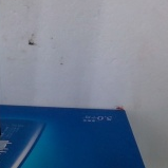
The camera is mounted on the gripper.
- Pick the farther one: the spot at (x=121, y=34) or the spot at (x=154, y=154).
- the spot at (x=154, y=154)
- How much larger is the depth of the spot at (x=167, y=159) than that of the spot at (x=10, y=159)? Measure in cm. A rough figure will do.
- 14 centimetres
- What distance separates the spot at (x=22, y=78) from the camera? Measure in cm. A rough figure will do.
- 28 centimetres
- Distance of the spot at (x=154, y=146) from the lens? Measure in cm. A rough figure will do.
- 31 centimetres
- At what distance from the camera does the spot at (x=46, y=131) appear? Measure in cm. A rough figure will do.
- 23 centimetres
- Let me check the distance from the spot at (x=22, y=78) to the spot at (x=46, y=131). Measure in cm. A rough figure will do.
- 9 centimetres
